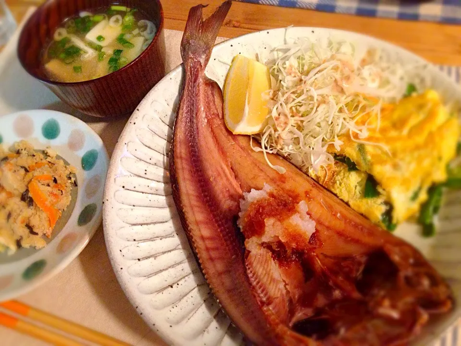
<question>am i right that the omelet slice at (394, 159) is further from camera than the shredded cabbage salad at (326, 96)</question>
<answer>Nope.</answer>
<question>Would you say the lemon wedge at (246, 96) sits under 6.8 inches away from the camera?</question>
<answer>Nope.</answer>
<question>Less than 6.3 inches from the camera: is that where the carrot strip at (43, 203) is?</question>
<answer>Nope.</answer>
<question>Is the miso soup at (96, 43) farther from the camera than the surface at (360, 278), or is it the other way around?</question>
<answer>The miso soup at (96, 43).</answer>
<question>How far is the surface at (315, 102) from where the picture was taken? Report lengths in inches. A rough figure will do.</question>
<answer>Roughly 12 inches.</answer>
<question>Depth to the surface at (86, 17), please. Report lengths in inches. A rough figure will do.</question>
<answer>Roughly 12 inches.</answer>
